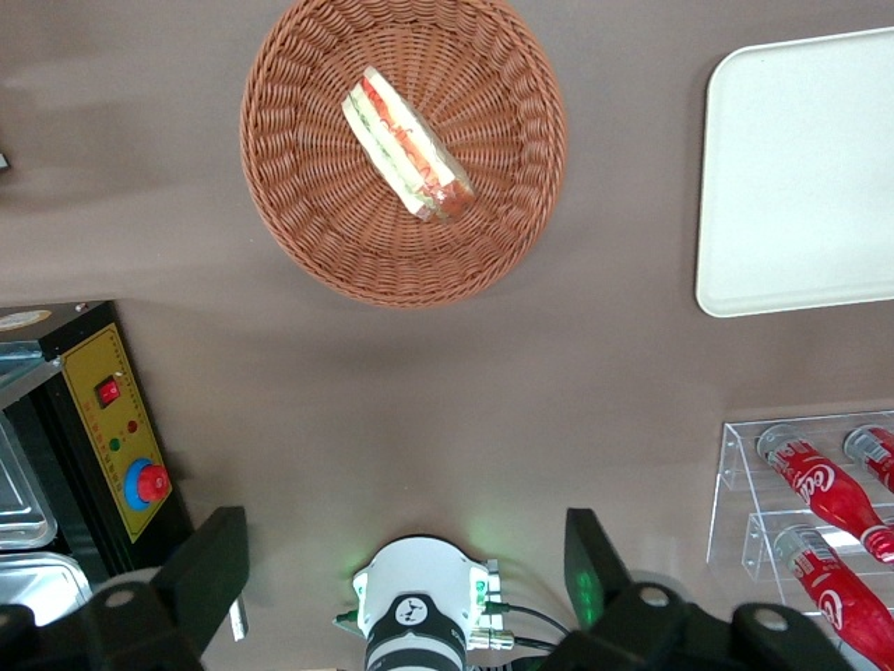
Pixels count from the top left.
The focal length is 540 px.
The sandwich at pixel x=407, y=147 is on the left or the right of the end effector? Answer in JSON.
=> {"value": "left"}
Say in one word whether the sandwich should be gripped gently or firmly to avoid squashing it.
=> Gently
How much up-down offset separates the sandwich at pixel x=407, y=147 from the TCP's approach line in the tool frame? I need it in centimeters. Answer in JSON. Count up as positive.
=> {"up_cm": 16.2}
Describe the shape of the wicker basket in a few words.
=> Round and shallow
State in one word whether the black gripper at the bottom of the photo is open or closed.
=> Open
